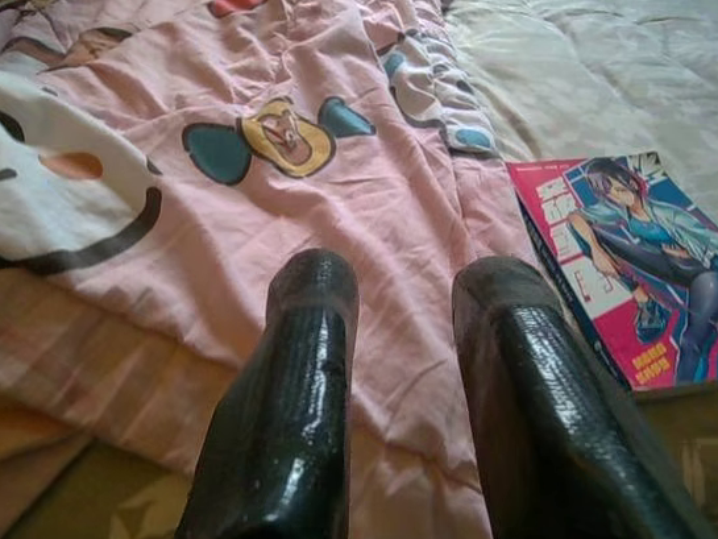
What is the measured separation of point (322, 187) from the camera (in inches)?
14.38

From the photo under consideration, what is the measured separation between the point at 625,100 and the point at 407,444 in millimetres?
471

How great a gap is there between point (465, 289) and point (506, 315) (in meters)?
0.019

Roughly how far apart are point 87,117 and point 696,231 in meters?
0.420

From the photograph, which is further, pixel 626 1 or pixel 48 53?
pixel 626 1

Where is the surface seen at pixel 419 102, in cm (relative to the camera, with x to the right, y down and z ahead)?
(5.3, -14.5, 45.3)

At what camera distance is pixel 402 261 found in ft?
1.084

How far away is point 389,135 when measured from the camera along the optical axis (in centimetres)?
41.3

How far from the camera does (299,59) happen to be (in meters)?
0.440

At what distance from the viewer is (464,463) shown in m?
0.270

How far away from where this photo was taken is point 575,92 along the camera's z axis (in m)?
0.551

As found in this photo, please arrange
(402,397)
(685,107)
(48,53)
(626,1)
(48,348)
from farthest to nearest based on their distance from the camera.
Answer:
(626,1), (685,107), (48,53), (402,397), (48,348)

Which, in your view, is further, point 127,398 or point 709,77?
point 709,77

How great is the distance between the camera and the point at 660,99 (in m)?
0.564

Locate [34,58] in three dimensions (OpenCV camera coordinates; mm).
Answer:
(-283, -184, 456)

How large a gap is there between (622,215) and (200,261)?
0.308 m

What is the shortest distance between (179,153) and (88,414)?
18.1 centimetres

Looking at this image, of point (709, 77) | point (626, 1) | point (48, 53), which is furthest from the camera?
point (626, 1)

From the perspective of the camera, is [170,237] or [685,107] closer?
[170,237]

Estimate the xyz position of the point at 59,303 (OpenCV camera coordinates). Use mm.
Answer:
(-136, 16, 242)

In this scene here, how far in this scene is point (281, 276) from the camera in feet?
0.319

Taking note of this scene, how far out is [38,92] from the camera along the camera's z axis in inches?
11.37

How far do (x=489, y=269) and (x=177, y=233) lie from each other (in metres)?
0.231
